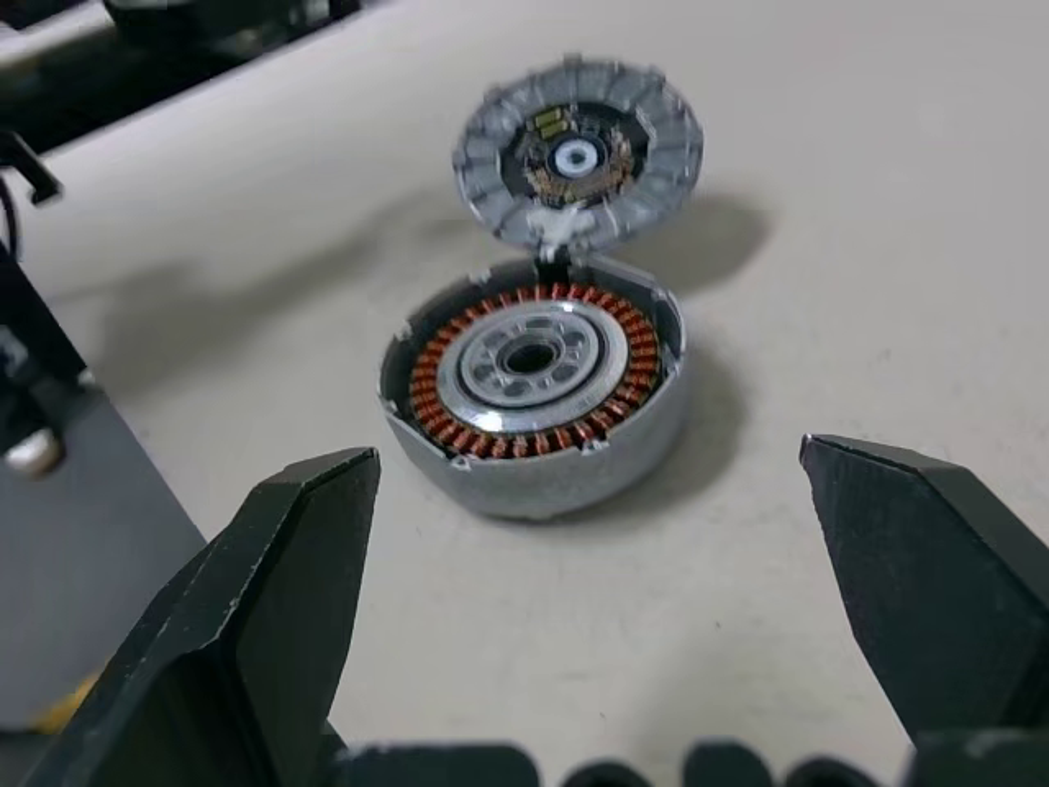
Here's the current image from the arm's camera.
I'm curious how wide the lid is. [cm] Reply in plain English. To fit around the lid, the fingers should spread 9.0 cm.
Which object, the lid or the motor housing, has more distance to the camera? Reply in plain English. Depth comparison of the lid and the motor housing: the farther is the lid.
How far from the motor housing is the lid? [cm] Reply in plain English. As the crow flies, the lid to the motor housing is 10.4 cm.
